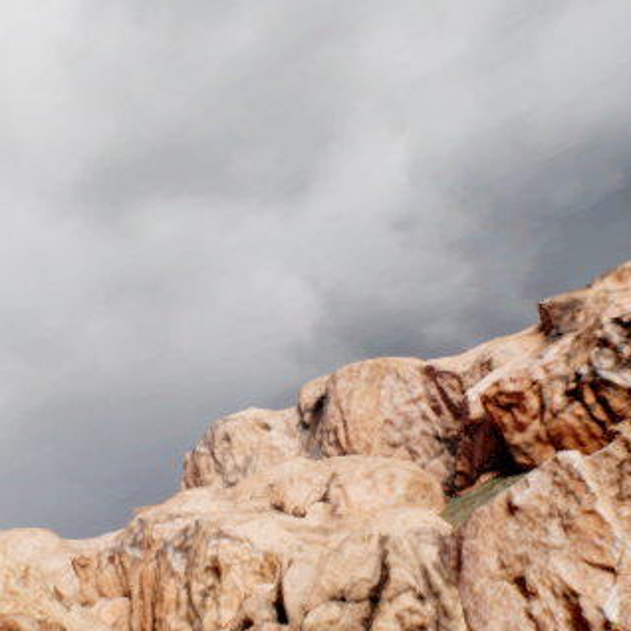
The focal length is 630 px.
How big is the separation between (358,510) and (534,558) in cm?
6131

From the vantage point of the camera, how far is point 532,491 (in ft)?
64.5

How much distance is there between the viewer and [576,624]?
17.0 metres

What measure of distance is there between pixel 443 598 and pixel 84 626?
1701 inches

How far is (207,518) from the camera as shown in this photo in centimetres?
6901

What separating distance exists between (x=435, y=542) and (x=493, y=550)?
3501mm

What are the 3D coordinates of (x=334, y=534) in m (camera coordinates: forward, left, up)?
(70.29, -1.87, -25.56)

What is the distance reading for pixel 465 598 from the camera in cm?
1936

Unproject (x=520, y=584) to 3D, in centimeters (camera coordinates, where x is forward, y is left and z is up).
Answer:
(1841, -592, -803)

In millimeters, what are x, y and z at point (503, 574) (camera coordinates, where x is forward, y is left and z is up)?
(19041, -5587, -8015)

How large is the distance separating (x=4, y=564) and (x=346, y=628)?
42.8m

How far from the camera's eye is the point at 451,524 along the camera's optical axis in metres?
69.5

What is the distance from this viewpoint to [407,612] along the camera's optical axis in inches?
708

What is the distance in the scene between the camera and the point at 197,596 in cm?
6119

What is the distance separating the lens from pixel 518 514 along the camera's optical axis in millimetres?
19531

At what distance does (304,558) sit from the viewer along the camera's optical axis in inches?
926

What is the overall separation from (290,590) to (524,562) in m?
8.41
